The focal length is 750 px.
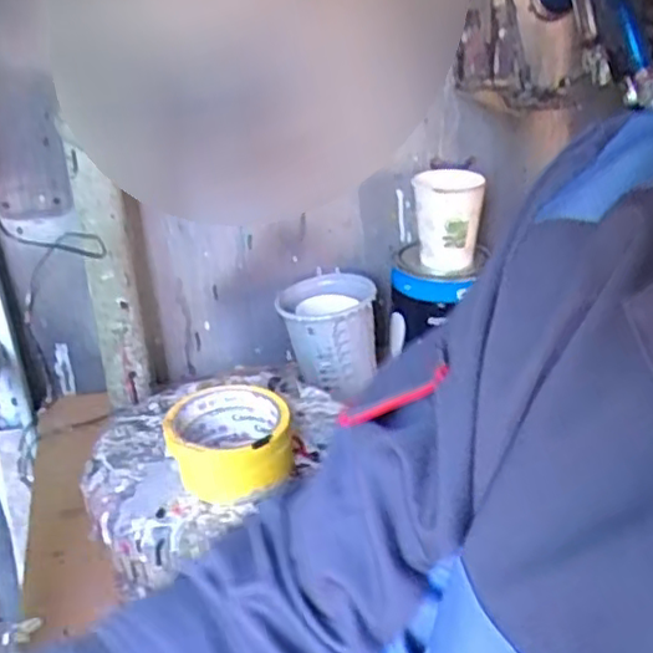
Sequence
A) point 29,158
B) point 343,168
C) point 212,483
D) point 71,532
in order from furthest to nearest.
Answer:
point 343,168 > point 29,158 > point 71,532 > point 212,483

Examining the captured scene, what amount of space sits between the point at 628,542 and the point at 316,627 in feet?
0.457

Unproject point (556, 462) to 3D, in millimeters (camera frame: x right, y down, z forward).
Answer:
(67, 39, 217)

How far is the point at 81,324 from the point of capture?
0.800 m

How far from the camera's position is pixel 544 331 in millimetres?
240

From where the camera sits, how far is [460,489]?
252mm

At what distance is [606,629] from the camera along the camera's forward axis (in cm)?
18.7

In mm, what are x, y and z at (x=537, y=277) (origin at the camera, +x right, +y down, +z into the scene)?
(70, -16, 250)

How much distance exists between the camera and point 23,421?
2.575 feet

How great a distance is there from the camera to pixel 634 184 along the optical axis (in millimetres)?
239

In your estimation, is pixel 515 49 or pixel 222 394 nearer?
pixel 222 394

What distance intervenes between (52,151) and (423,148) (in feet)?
1.200

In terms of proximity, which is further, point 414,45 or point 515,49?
point 414,45

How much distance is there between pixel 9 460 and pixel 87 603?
27.3 cm

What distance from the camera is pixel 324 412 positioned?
648 mm

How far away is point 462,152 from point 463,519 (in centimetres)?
59.8

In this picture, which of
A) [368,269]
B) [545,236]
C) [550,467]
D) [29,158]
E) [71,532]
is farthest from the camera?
[368,269]

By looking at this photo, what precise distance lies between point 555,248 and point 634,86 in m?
0.380

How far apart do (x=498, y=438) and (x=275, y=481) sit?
328 millimetres

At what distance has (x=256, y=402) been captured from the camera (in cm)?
59.8

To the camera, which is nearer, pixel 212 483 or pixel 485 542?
pixel 485 542

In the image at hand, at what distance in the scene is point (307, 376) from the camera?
0.756 metres

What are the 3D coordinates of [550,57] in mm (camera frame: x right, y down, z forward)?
(224, -269, 752)
